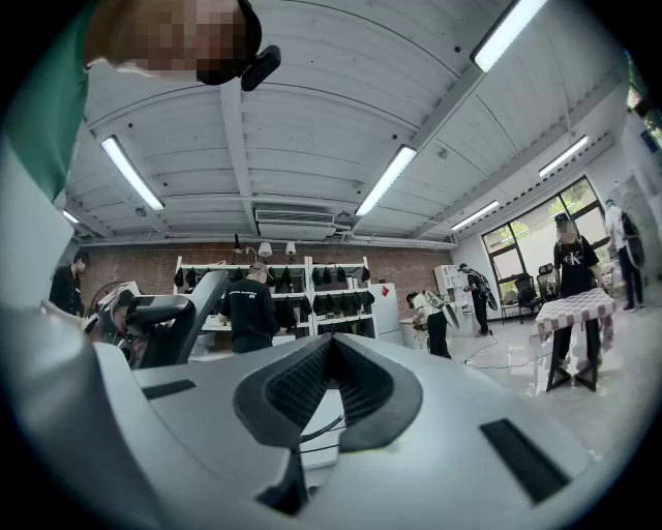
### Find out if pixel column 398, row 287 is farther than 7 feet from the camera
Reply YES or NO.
YES

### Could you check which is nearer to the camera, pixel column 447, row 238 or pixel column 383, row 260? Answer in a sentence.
Pixel column 383, row 260 is closer to the camera.

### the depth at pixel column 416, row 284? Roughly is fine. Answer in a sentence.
The camera is 13 feet from pixel column 416, row 284.

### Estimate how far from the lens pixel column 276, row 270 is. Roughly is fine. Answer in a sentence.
That's 8 feet.

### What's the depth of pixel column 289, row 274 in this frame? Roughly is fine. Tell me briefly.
About 7 feet from the camera.

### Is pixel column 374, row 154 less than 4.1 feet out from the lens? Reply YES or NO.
NO

